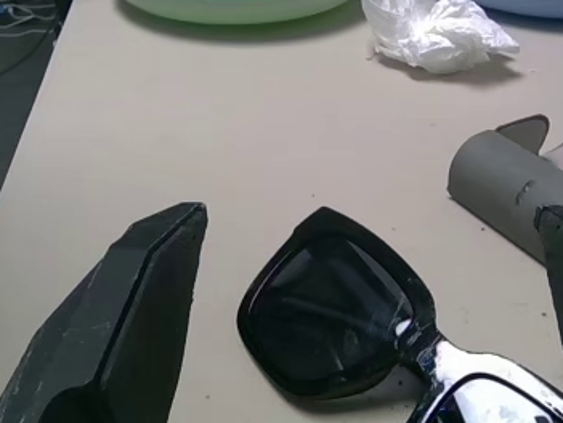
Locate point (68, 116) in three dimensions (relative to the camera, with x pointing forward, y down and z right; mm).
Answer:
(301, -46, -101)

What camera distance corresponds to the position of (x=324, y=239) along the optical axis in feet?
0.675

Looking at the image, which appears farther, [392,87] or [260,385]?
[392,87]

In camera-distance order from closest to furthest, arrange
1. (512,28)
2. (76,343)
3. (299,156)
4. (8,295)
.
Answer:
1. (76,343)
2. (8,295)
3. (299,156)
4. (512,28)

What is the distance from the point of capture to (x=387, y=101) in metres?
0.316

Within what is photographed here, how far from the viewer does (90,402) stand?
3.12 inches

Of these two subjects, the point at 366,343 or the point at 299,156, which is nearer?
the point at 366,343

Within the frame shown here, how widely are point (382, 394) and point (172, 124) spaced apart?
168mm

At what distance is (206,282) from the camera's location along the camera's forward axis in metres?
0.215

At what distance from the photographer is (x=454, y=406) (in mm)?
157

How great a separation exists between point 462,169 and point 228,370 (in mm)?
121

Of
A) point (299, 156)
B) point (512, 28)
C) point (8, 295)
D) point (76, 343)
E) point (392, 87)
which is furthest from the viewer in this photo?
point (512, 28)

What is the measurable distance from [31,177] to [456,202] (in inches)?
6.83

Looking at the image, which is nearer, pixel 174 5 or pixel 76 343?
pixel 76 343

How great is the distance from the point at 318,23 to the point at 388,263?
0.246 metres

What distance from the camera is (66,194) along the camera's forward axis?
25.2 centimetres

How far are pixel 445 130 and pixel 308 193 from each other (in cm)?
8.4

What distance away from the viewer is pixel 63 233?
0.769ft

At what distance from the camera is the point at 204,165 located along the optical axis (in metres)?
0.270

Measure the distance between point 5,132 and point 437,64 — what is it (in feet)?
5.540

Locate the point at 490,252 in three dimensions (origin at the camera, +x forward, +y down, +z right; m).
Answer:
(0.229, 0.015, 0.077)

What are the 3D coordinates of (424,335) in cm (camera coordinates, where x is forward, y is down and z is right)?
(17.3, 3.4, 4.0)

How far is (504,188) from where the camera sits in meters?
0.231
